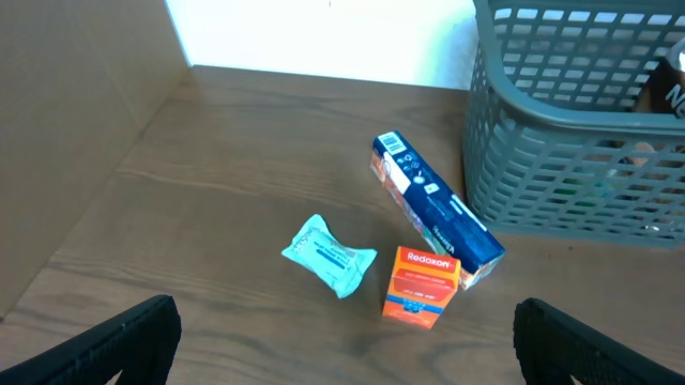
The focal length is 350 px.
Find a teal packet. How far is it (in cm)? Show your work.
Position in the image: (338, 262)
Edge pixels: (299, 230), (361, 277)
Apparent span = sqrt((361 - 299)^2 + (277 - 230)^2) = 78 px
True span ≈ 11.9 cm
Distance = focal length * true span / apparent span = 350 * 11.9 / 78 = 53.4 cm
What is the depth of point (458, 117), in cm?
71.4
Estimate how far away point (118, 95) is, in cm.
63.3
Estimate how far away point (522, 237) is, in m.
0.547
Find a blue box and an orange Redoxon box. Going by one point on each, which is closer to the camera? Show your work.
Blue box: at (457, 236), depth ≈ 47.0 cm
Orange Redoxon box: at (424, 281), depth ≈ 36.5 cm
Depths: 36.5 < 47.0
Answer: orange Redoxon box
